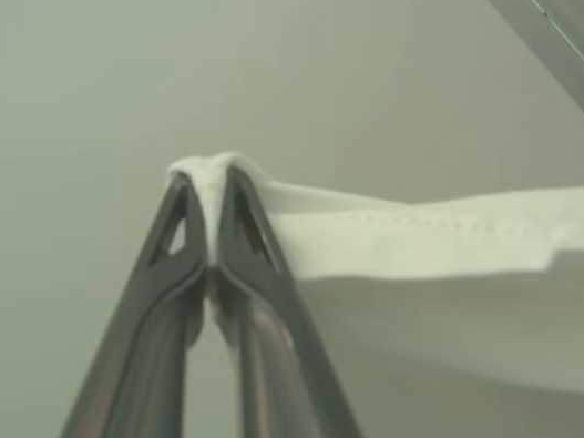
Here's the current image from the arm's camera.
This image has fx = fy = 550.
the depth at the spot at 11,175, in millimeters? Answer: About 474 mm from the camera.
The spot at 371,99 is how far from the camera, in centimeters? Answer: It's roughly 49.6 cm from the lens.
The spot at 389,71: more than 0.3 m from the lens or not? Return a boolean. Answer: True
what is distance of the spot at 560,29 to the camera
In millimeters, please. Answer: Approximately 505 mm.
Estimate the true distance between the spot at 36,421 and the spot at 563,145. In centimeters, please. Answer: Straight line: 52.2 cm.
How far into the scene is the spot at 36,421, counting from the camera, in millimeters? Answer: 474 mm or so.
